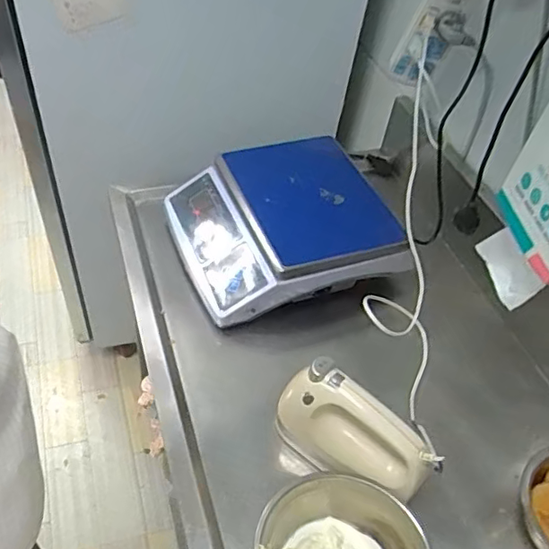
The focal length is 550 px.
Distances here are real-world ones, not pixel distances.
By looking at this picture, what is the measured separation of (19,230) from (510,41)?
1676 millimetres

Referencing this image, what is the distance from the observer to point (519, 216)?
2.342 ft

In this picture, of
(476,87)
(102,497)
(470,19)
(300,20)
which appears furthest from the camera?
(102,497)

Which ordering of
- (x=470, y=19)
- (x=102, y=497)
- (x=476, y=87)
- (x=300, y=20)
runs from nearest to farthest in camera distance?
(x=470, y=19)
(x=476, y=87)
(x=300, y=20)
(x=102, y=497)

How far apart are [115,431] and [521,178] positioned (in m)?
1.20

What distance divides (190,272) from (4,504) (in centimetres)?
57.5

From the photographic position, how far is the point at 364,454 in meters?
0.67

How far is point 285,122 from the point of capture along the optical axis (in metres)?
1.42

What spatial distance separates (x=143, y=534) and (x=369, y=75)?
3.865 feet

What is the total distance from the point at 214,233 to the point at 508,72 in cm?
50.2

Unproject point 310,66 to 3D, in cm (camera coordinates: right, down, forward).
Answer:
(7.3, -45.6, 128.4)

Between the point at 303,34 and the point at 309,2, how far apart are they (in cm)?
8.4

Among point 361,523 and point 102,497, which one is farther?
point 102,497

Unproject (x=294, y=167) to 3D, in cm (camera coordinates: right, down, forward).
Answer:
(2.9, -17.5, 94.1)

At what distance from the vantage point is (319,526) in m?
0.65

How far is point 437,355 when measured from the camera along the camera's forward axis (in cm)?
89.6

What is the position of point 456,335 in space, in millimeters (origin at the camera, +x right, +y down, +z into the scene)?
(286, 100, 914)

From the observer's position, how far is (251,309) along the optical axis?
0.82m

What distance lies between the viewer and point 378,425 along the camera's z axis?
0.64 m

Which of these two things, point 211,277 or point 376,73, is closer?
point 211,277

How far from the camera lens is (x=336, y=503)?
65.3 centimetres

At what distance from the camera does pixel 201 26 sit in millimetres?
1225

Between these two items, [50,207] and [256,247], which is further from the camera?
[50,207]
